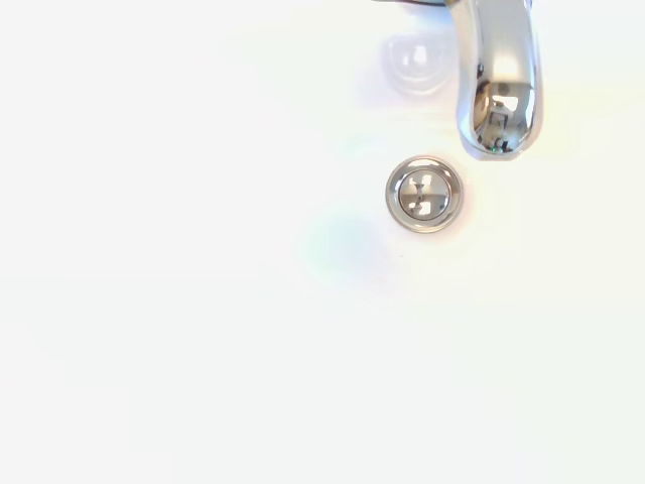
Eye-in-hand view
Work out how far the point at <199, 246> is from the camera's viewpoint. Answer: From the viewpoint of this photo, the point at <199, 246> is 45.1 centimetres away.
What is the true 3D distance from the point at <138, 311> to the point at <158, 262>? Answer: The real-world distance between the point at <138, 311> and the point at <158, 262> is approximately 3.8 centimetres.
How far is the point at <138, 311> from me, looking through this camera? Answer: The point at <138, 311> lies at roughly 44.9 centimetres from the camera.
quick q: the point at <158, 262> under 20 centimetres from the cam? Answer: No.
